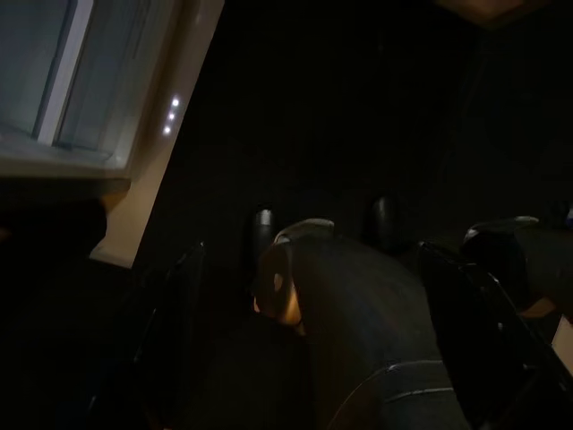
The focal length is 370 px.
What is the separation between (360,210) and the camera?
2.204 ft

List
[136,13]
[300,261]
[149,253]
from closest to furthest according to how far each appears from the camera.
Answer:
[300,261] → [136,13] → [149,253]

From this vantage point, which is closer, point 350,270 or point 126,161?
point 350,270

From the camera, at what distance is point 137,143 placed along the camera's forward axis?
548 millimetres

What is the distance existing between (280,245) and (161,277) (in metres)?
0.26

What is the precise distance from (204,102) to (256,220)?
21.7 cm

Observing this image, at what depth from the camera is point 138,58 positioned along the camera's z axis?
1.432 feet

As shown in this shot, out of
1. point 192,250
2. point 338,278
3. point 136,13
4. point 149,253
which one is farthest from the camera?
point 149,253

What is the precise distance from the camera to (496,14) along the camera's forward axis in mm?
611

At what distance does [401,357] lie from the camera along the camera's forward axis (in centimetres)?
13.3

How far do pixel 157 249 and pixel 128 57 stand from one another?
0.31 meters

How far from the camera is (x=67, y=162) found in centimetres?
30.7

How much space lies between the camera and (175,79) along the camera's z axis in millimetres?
583

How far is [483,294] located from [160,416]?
2.82 inches

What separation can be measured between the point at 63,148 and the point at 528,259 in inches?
17.18

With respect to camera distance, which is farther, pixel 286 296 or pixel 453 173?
pixel 453 173

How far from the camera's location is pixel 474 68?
695mm

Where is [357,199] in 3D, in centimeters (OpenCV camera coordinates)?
(12.6, -2.5, 67.1)

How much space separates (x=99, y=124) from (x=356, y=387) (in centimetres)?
39.3

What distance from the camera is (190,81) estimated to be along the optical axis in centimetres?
59.5

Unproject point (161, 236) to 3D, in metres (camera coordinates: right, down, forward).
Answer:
(-0.211, 0.038, 0.606)

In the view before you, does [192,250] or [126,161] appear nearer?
[192,250]

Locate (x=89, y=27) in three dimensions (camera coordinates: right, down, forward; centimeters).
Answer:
(-15.6, -14.5, 28.5)
